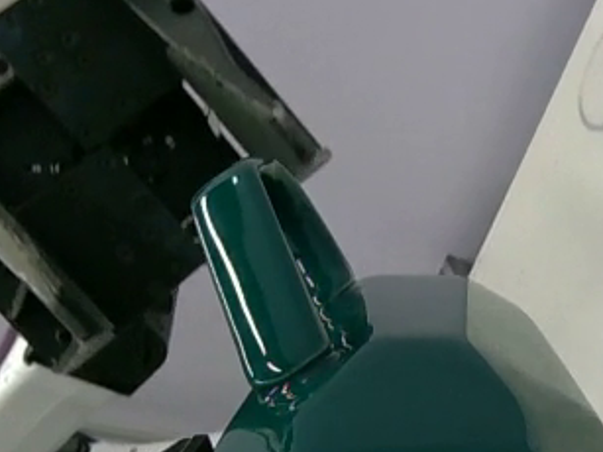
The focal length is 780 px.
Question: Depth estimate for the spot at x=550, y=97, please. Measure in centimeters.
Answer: 73.9

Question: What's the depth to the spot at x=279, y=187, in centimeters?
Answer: 14.6

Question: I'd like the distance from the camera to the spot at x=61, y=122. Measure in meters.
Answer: 0.276

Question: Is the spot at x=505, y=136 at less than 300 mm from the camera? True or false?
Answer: false

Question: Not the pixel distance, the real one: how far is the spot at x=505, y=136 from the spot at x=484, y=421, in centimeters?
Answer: 68.7

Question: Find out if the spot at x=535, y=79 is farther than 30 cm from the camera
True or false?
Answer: true

